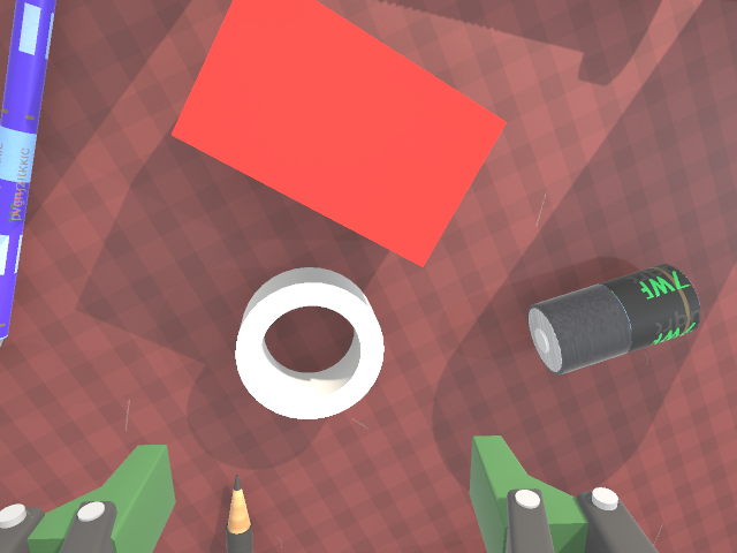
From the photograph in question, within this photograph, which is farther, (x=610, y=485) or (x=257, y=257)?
(x=610, y=485)

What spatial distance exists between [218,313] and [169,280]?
0.019 metres

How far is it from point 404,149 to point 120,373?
124mm

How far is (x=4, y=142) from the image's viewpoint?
14.5 cm

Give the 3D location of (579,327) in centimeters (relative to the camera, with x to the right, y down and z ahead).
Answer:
(7.0, 1.7, 16.9)

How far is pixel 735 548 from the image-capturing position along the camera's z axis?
0.240 m

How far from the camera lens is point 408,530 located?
0.692 feet

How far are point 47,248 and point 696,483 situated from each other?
272mm

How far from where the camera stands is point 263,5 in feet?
0.393

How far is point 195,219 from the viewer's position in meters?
0.167

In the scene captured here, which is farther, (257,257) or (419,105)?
(257,257)

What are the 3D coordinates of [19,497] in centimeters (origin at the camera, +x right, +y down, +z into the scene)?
(-12.5, 7.9, 18.3)

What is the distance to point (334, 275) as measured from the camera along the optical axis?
0.172 meters

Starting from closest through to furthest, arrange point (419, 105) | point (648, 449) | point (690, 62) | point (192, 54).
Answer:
point (419, 105) → point (192, 54) → point (690, 62) → point (648, 449)

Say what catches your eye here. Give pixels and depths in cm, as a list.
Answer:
- block [337,122]: 12.9 cm
- pen [20,135]: 14.6 cm
- battery [613,318]: 17.0 cm

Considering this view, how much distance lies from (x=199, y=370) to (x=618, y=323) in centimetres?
14.3

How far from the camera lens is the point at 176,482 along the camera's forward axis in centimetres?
19.1

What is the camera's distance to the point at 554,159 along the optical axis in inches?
7.01
